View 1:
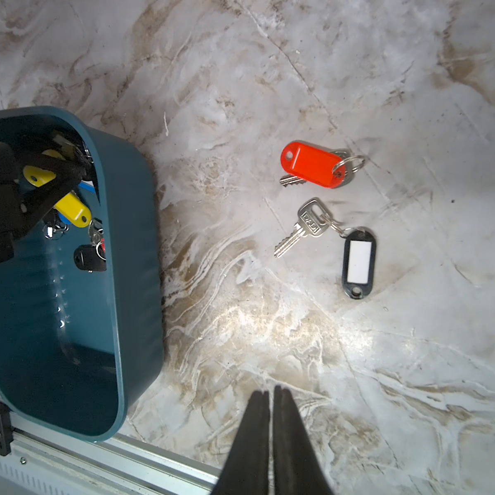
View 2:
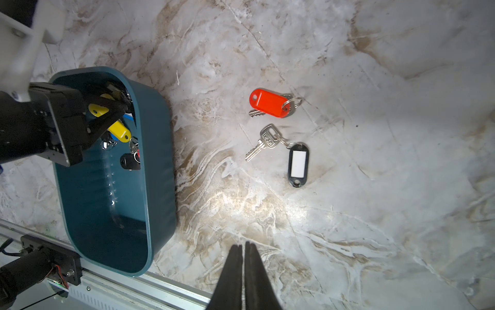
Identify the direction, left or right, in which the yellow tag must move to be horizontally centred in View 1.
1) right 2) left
1
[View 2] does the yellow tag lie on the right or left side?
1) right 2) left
2
